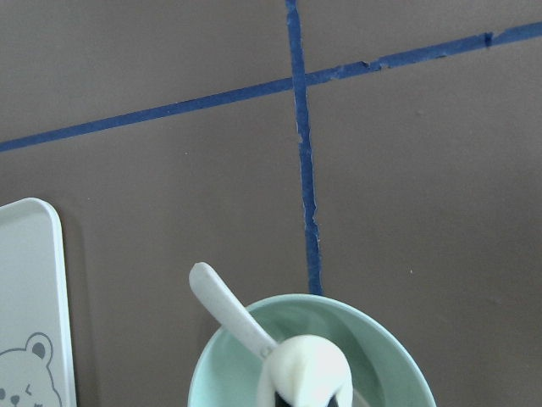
What's the depth of the point near (305, 372) in this frame?
Maybe 6.3 in.
What's the camera depth reading for pixel (80, 34)?
The depth is 14.9 in.
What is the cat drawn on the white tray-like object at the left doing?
It's a bear, not a cat.
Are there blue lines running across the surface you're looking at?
Yes, blue lines cross the brownish-grey surface.
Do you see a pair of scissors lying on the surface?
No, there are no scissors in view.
Find out if pixel (192, 126) is farther than 30 in from the camera
Return a boolean.
false
Need to know the nearer one: pixel (507, 191) or pixel (173, 350).
Pixel (507, 191) is in front.
